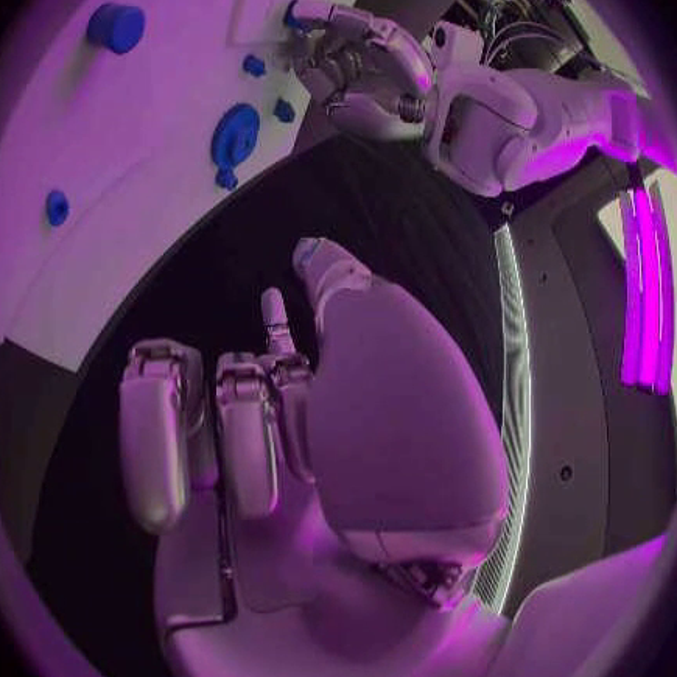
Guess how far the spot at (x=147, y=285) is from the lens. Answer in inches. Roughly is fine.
Somewhere near 7 inches.

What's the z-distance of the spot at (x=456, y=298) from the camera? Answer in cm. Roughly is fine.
Around 117 centimeters.

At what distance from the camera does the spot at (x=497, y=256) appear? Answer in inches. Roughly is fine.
Depth: 74 inches.

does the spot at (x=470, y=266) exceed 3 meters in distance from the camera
no

